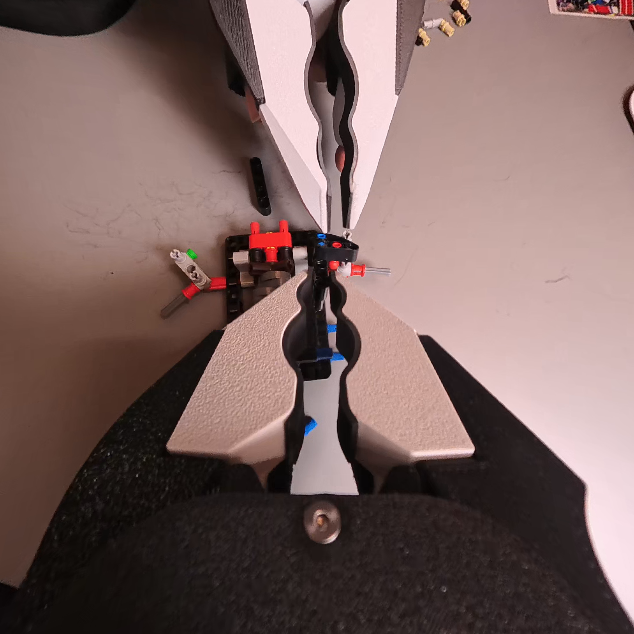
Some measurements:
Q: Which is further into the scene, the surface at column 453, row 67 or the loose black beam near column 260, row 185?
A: The surface at column 453, row 67
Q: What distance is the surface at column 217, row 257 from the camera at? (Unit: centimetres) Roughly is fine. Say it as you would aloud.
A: Twenty centimetres
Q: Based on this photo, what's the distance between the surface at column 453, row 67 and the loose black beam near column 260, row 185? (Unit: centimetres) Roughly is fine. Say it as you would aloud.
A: Eighteen centimetres
